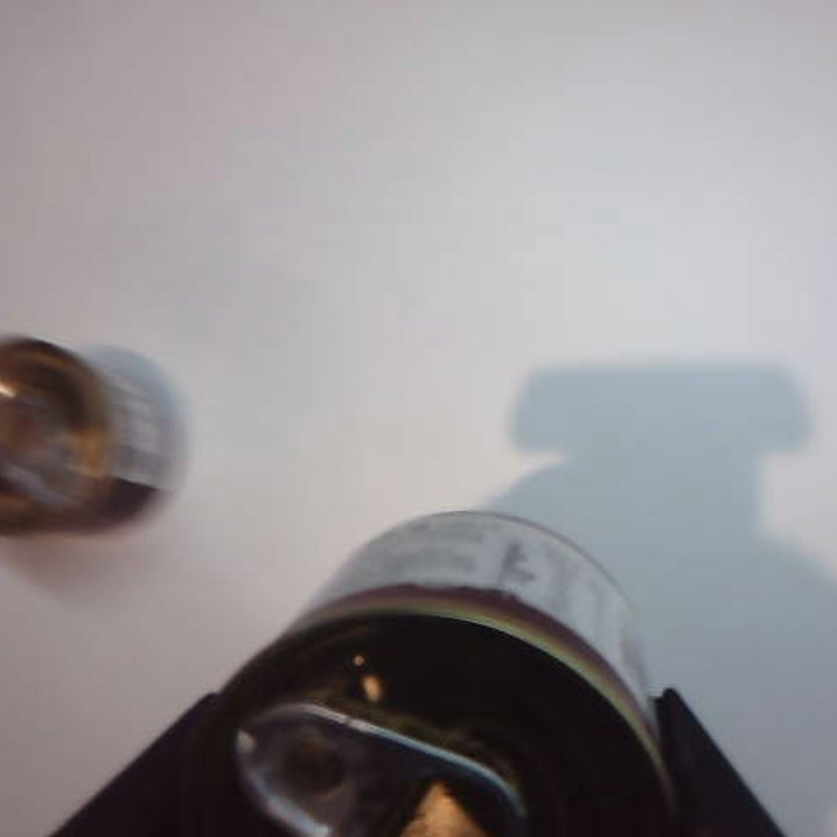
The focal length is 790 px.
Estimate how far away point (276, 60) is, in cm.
26.9
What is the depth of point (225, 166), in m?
0.27
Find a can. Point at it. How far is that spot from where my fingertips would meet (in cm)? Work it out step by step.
Where the fingertips would meet: at (445, 724), depth ≈ 9.6 cm
Can: at (54, 436), depth ≈ 21.8 cm
Ahead = object depth - fingertip depth = 21.8 - 9.6 = 12.2 cm
Right of the fingertips ≈ -11.8 cm
Down from the fingertips ≈ -3.1 cm
Straight-line distance = sqrt(ahead^2 + right^2 + down^2) = sqrt(12.2^2 + (-11.8)^2 + (-3.1)^2) = 17.3 cm
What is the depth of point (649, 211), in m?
0.25
